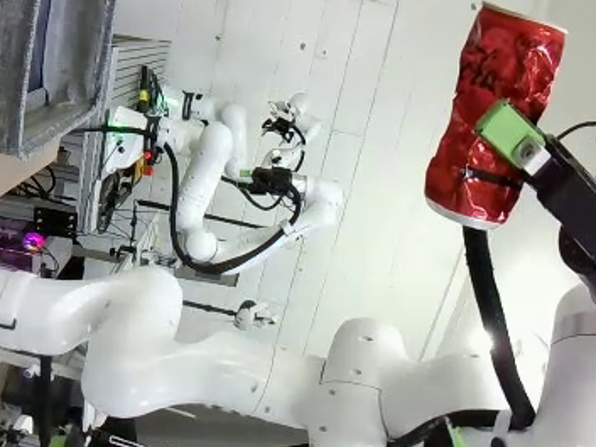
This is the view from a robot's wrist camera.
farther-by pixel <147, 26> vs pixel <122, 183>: 1.27 meters
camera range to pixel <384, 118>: 3.55 meters
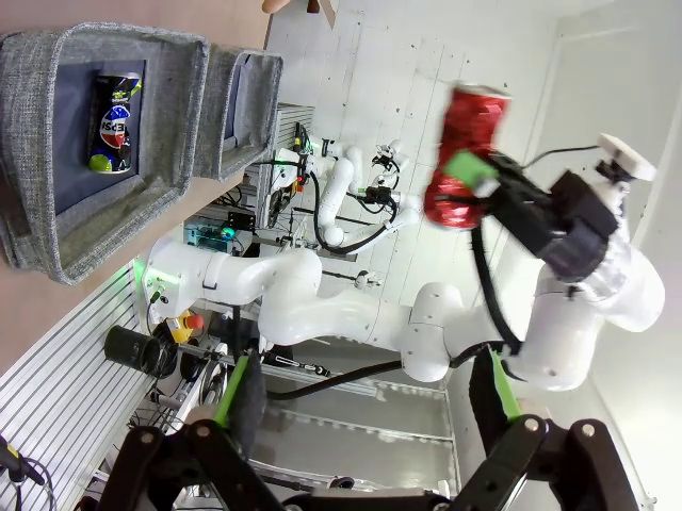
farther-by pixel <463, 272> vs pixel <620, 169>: 3.58 meters
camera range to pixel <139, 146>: 0.45 meters
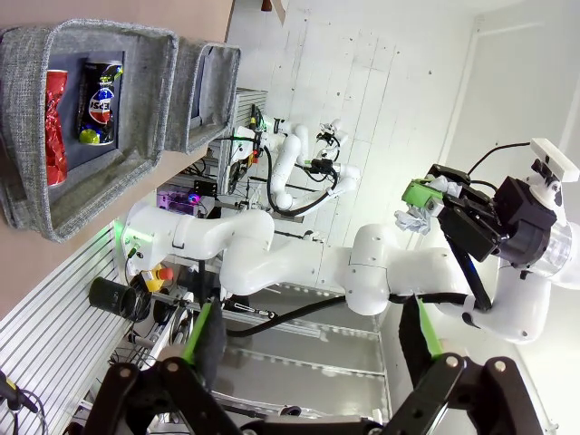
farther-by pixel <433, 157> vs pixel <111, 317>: 2.60 meters
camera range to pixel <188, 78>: 0.52 meters
